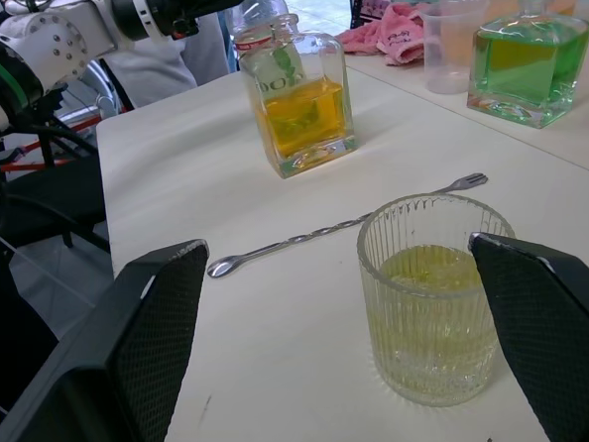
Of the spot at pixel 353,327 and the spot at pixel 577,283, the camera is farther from the spot at pixel 353,327.
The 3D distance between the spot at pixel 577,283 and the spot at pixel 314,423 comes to eighteen centimetres.
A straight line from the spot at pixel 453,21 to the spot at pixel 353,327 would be thirty-seven centimetres long.
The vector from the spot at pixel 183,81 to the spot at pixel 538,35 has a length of eighty-five centimetres.
